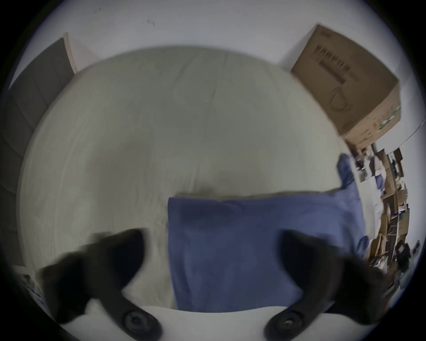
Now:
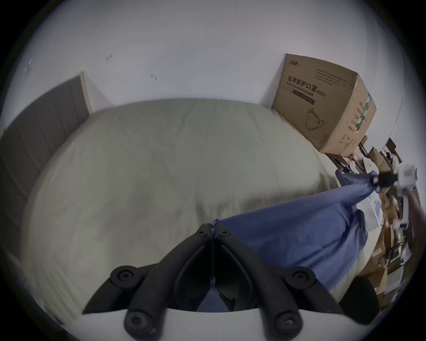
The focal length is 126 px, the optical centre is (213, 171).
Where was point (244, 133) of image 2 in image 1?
[266, 96]
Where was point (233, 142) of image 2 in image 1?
[254, 106]
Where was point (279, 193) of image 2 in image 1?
[307, 191]
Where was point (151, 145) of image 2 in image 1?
[133, 105]
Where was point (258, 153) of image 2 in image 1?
[285, 127]
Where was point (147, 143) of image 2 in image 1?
[127, 102]
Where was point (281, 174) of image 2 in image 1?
[310, 163]
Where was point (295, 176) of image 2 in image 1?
[322, 168]
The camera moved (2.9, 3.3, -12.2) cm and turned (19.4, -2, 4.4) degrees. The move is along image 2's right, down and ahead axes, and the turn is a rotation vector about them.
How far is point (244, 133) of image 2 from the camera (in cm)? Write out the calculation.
Same point in image 1: (266, 96)
Lens distortion: too large to triangulate
Depth: about 48.5 cm
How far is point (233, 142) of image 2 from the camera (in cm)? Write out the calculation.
Same point in image 1: (254, 106)
Lens distortion: too large to triangulate
Depth: about 42.7 cm
